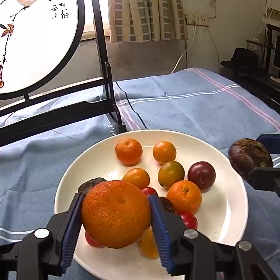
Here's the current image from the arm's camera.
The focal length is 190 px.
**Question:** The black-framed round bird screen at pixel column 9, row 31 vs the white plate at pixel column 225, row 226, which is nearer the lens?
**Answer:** white plate

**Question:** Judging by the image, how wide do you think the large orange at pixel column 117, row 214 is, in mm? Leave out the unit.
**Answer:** 40

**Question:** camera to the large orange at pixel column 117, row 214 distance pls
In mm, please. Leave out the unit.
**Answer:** 96

